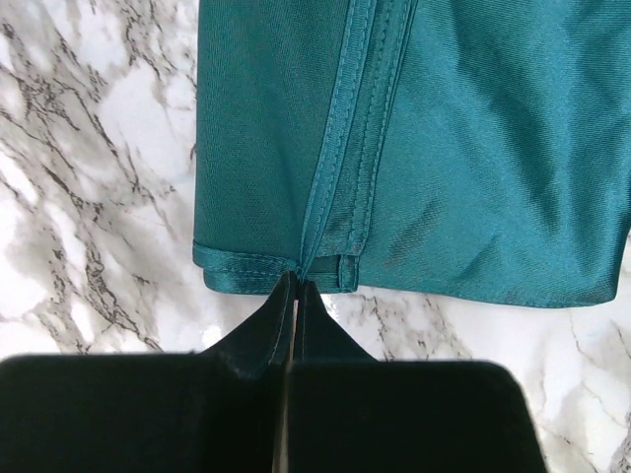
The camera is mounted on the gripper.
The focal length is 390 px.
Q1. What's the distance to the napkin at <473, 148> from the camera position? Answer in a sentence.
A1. It's roughly 5.9 in from the lens.

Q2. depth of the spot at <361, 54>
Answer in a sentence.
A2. The depth is 5.3 in.

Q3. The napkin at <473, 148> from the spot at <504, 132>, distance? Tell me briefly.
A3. Around 0.5 in.

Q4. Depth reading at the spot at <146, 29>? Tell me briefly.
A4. Roughly 5.5 in from the viewpoint.

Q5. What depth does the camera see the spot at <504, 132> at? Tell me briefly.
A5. Estimated at 5.8 in.

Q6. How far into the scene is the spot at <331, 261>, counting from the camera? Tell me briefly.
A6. Roughly 6.1 in.

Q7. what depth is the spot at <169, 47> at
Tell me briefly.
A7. Approximately 5.6 in.

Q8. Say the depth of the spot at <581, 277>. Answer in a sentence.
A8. That's 6.5 in.

